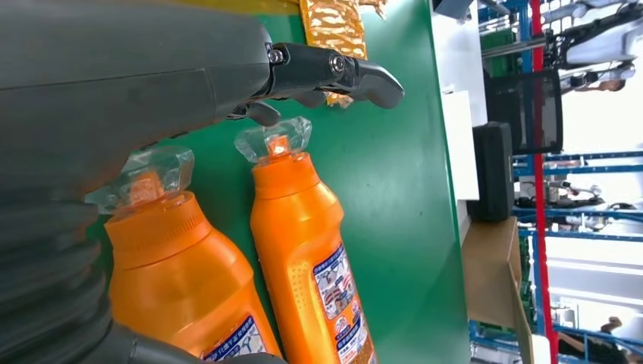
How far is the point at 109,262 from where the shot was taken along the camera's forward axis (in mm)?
186

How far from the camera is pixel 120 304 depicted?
169 millimetres
